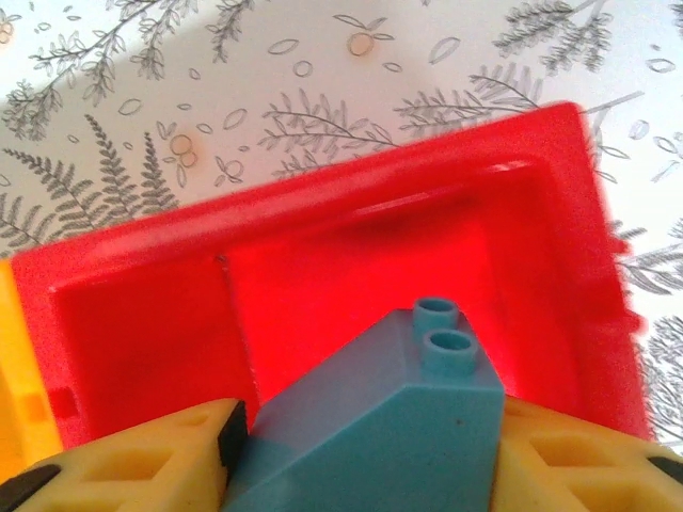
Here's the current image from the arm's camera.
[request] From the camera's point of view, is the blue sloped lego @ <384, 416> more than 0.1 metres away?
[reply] no
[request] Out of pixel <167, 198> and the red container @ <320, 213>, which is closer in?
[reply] the red container @ <320, 213>
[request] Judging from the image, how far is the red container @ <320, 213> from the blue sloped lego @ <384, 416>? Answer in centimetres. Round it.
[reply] ~4 centimetres
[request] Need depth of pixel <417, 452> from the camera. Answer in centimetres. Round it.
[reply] ~7 centimetres
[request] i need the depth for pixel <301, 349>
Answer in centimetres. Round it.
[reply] ~16 centimetres
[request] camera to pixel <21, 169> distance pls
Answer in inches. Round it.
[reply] ~7 inches
